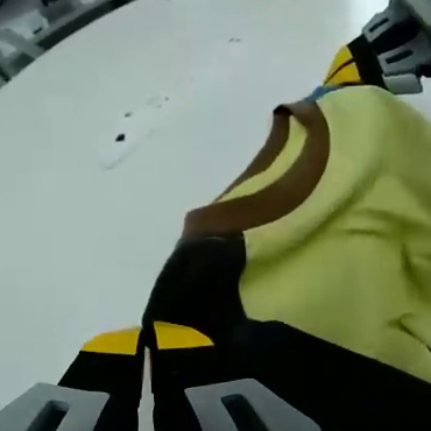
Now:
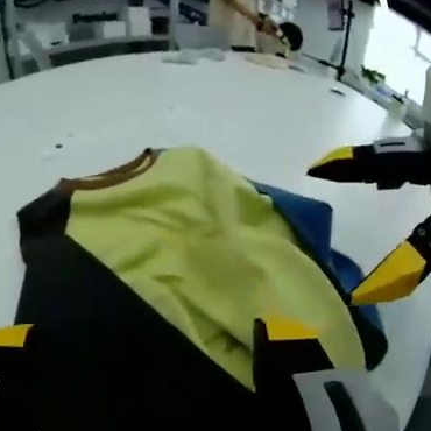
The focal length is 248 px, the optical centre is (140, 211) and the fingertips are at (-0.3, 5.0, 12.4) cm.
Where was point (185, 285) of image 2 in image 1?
[420, 322]
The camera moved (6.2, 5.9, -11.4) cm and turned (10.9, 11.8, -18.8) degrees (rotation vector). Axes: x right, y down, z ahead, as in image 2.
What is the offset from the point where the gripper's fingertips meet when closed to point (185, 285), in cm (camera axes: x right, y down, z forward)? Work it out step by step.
In image 1: (420, 322)
Lens distortion: too large to triangulate
Depth ≈ 18.1 cm
Right of the camera ≈ 3.5 cm
Down from the camera ≈ 5.7 cm
Offset = (right, down, depth) - fingertips = (3.5, 5.7, 18.1) - (-0.3, 5.0, 12.4) = (3.8, 0.7, 5.7) cm
Is that point where the fingertips would close? no
